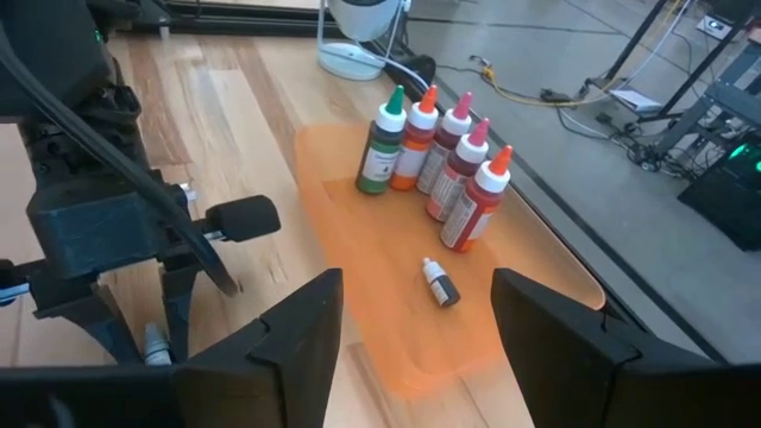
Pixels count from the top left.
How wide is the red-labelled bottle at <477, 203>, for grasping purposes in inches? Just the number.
1.3

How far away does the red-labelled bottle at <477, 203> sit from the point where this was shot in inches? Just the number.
13.5

